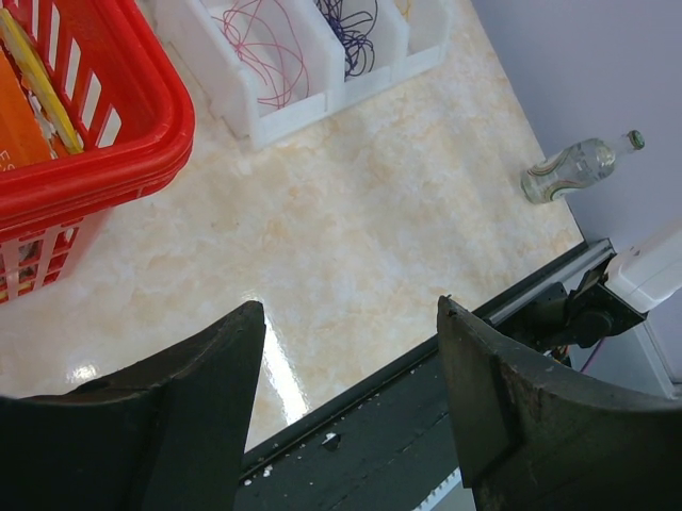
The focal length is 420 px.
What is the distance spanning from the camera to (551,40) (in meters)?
0.732

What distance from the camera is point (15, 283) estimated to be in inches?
9.39

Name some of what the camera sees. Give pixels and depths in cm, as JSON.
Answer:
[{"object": "tray", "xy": [268, 118], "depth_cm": 40.2}]

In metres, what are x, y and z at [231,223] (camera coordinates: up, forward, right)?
(0.032, 0.397, -0.109)

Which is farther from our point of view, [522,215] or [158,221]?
[522,215]

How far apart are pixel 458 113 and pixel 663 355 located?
56.1 cm

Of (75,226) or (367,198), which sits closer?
(75,226)

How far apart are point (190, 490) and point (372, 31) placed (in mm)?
523

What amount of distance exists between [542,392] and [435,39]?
607mm

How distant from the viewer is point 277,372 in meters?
0.380

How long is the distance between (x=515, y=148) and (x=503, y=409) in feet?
2.272

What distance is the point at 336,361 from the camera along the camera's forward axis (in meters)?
0.414

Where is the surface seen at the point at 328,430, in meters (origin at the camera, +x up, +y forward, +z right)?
(-0.163, 0.388, -0.016)

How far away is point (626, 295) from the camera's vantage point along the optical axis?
43.9 cm

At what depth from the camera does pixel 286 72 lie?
1.493 ft

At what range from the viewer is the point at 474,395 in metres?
0.103

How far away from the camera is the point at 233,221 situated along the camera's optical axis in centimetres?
39.9

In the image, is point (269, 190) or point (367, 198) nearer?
point (269, 190)
